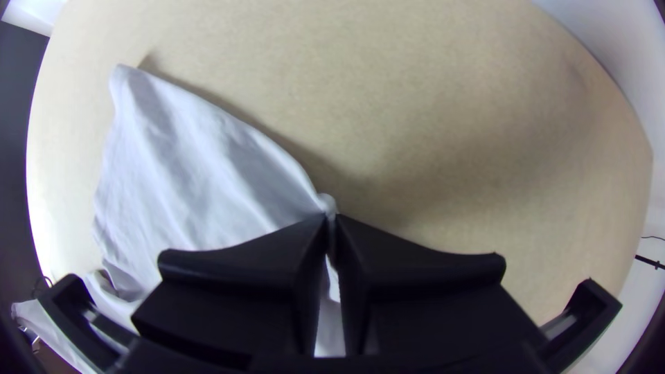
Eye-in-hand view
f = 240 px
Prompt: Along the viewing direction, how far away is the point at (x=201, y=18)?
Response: 12.1 cm

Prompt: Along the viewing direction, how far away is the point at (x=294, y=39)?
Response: 11.6 cm

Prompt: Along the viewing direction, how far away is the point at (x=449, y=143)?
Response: 11.0 cm

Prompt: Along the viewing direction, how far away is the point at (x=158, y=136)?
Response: 11.0 cm

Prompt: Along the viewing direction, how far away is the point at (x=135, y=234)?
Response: 12.5 cm

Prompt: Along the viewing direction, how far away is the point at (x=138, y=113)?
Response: 11.4 cm

